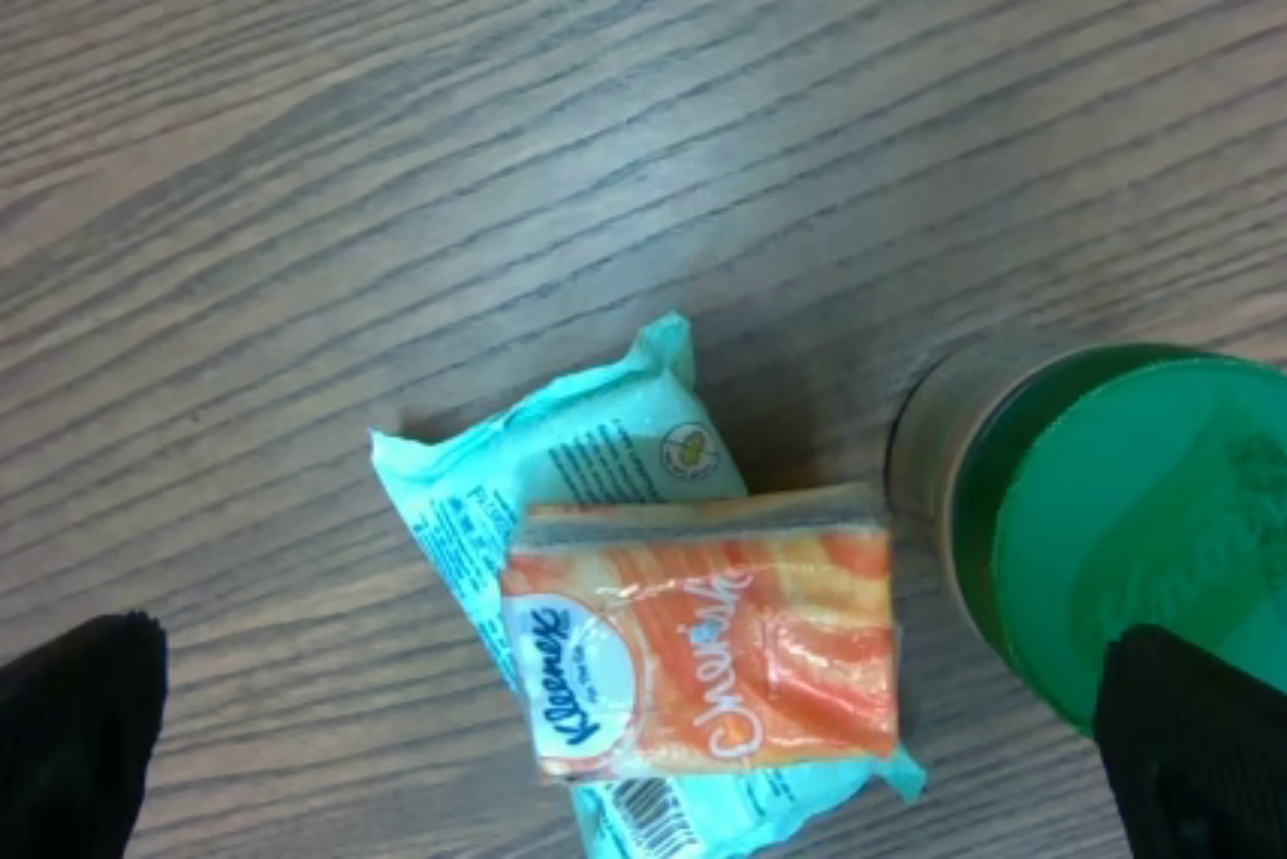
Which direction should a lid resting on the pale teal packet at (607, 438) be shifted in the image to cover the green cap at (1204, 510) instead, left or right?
right
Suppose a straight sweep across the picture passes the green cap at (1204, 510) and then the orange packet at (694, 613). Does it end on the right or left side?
left
